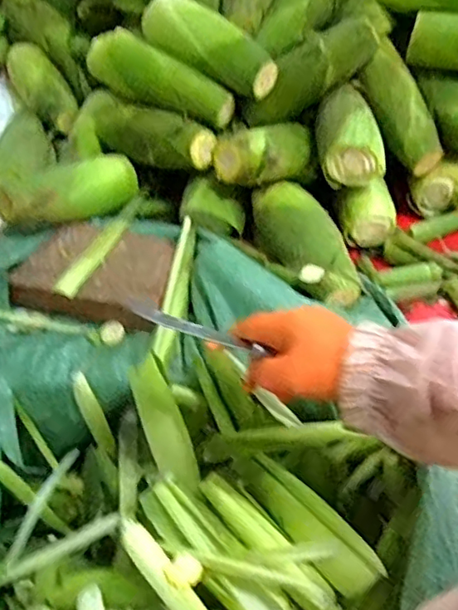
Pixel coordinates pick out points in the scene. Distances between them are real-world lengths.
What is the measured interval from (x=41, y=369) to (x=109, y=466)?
0.138m

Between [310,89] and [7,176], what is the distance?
406 mm

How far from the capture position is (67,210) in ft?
2.366

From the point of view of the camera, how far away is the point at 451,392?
1.297 ft

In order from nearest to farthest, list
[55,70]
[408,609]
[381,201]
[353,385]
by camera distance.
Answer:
[353,385]
[408,609]
[381,201]
[55,70]

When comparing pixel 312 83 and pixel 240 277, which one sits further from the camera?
pixel 312 83

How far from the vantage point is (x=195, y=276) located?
0.676m

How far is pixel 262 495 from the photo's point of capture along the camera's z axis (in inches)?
24.00

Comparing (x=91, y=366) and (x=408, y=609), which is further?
(x=91, y=366)

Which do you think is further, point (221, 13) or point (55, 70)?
point (55, 70)

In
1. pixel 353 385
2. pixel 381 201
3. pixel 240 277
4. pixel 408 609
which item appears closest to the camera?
pixel 353 385

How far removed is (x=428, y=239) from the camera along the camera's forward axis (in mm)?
721

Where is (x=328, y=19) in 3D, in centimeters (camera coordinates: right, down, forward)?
(13.2, -37.9, 79.3)

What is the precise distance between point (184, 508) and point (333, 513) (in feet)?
0.518

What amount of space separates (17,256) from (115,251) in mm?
115

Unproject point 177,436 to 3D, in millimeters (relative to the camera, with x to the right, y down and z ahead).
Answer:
(-56, 141, 622)

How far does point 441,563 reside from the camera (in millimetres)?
532

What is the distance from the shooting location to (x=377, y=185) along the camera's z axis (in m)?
0.721

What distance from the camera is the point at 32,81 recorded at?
89.3 cm

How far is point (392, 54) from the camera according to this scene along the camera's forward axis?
30.03 inches

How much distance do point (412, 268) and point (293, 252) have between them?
148 mm

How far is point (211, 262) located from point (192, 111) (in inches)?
8.72

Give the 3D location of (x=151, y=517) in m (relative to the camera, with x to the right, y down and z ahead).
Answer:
(-0.082, 0.224, 0.605)
